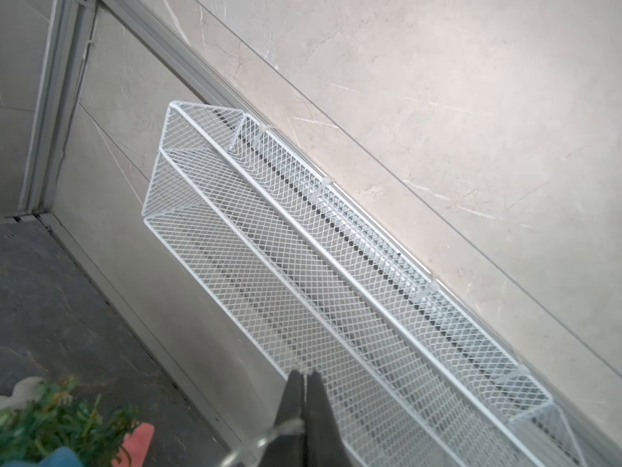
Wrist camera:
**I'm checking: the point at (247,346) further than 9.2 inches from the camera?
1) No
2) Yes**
2

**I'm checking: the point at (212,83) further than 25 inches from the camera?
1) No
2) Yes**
1

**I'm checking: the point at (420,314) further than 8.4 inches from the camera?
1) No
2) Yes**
2

